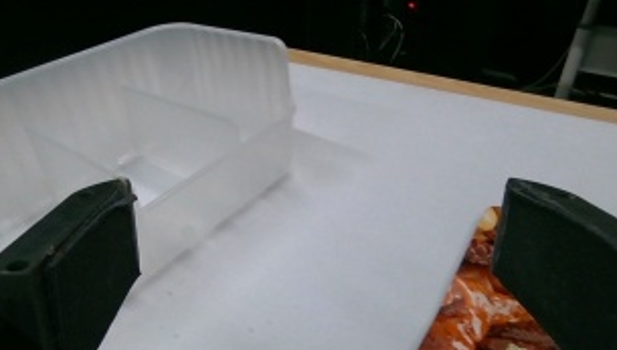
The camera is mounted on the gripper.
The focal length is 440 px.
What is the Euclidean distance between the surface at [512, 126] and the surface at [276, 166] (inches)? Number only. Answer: 7.9
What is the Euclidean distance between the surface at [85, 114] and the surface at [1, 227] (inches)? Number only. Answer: 3.7
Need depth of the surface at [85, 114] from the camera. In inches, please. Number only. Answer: 12.0
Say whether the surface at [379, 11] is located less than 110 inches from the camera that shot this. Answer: Yes
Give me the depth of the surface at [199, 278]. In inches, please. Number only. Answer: 9.6
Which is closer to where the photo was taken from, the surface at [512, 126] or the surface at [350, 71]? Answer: surface at [512, 126]
